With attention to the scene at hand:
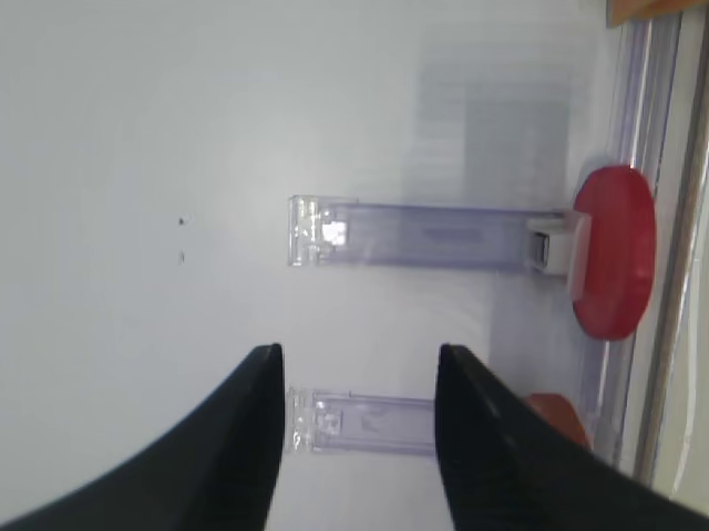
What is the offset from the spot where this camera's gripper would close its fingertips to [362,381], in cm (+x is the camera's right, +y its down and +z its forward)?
(0.3, 5.3, 19.1)

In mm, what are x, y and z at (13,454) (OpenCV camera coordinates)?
(-211, 132, 337)

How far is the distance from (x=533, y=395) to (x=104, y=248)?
0.802 ft

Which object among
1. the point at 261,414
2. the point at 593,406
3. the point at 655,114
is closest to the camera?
the point at 261,414

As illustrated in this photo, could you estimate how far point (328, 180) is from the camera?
0.963ft

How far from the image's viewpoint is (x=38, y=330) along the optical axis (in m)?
0.32

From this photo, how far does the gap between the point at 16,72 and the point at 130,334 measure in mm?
156

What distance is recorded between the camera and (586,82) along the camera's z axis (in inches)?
10.87

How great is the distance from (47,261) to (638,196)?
0.999 ft

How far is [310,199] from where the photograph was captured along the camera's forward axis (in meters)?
0.30

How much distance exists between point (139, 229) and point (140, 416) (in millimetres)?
113

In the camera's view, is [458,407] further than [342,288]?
No

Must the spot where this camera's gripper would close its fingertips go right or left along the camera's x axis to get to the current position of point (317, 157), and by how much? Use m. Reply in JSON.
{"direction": "left", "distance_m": 0.022}

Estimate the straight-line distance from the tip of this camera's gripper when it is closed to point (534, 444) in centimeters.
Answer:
5.0

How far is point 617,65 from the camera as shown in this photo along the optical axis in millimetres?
274

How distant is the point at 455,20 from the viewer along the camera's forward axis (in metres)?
0.28

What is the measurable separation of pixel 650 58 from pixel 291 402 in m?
0.27

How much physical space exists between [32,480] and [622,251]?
36.0 cm

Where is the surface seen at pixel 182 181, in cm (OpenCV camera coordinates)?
(-9.5, -3.3, 29.9)

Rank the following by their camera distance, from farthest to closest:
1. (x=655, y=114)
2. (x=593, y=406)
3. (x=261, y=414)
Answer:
(x=593, y=406)
(x=655, y=114)
(x=261, y=414)

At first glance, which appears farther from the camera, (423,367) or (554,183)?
(423,367)

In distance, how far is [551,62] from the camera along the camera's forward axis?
276 millimetres

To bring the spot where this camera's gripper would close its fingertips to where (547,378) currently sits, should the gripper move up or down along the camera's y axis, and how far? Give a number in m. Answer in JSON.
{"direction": "down", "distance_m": 0.049}

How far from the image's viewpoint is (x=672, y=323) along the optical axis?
0.29 metres

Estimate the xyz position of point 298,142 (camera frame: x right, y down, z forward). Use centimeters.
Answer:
(-3.1, -5.3, 29.1)

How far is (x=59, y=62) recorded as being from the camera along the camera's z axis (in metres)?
0.29

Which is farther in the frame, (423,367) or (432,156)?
(423,367)
